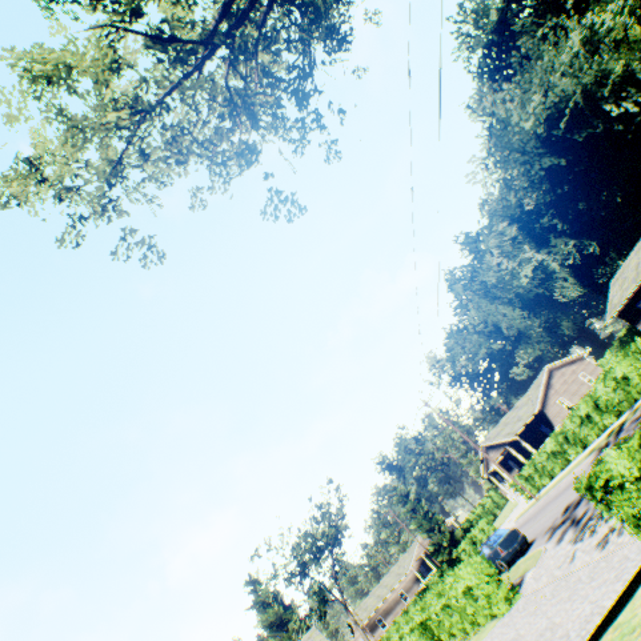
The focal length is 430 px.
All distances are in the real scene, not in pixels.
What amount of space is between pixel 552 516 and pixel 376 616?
54910 mm

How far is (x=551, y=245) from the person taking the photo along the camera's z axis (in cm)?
5676

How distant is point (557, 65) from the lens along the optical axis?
144ft

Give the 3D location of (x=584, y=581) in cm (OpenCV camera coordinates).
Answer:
(709, 694, 1213)

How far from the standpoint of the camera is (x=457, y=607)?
21.1 metres

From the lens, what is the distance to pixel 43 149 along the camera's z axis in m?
7.69

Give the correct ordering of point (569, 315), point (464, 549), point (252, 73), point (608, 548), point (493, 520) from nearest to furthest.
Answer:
point (608, 548), point (252, 73), point (464, 549), point (493, 520), point (569, 315)

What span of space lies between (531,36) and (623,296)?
33.2m

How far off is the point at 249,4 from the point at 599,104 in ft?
148

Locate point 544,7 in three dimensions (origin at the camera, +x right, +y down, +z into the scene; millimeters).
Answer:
(27433, -38651, 49886)

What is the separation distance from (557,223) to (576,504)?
40.2 meters

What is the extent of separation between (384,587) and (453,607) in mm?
59253

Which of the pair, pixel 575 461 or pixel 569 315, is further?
pixel 569 315

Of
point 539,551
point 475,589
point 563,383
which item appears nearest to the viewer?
point 475,589

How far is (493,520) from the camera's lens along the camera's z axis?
68060 millimetres

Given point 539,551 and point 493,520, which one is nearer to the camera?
point 539,551

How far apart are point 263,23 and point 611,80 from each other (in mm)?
43180

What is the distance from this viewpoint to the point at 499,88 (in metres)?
57.7

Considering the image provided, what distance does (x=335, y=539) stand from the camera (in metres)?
49.2

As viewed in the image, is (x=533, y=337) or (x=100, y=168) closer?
(x=100, y=168)

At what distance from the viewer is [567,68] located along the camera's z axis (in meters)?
44.0

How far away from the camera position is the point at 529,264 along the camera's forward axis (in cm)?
7520

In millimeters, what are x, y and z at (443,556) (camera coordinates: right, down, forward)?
(15400, 29371, 56430)
